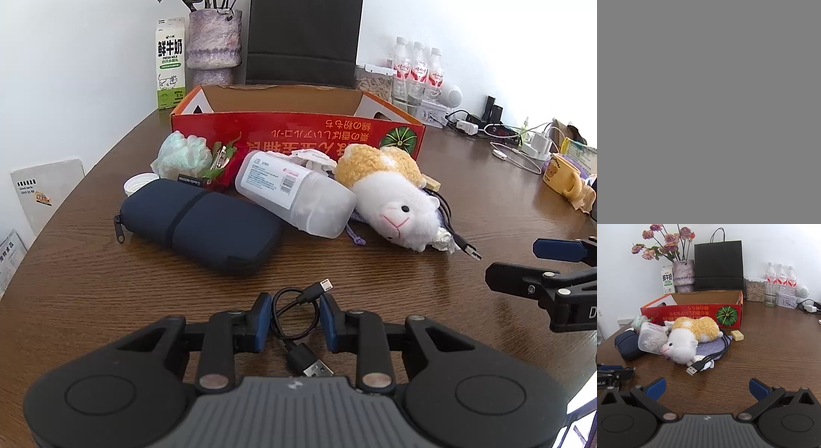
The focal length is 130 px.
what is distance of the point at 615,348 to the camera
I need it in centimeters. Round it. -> 31 centimetres
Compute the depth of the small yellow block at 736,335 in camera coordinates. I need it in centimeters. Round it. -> 29 centimetres
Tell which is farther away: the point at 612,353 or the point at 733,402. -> the point at 612,353
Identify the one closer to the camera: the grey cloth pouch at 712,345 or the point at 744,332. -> the grey cloth pouch at 712,345
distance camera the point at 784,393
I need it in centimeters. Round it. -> 7 centimetres
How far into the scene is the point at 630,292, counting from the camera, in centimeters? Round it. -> 92 centimetres
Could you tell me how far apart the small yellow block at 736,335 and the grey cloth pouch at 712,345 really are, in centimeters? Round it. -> 6 centimetres
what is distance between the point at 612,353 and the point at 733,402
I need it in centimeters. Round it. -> 34 centimetres
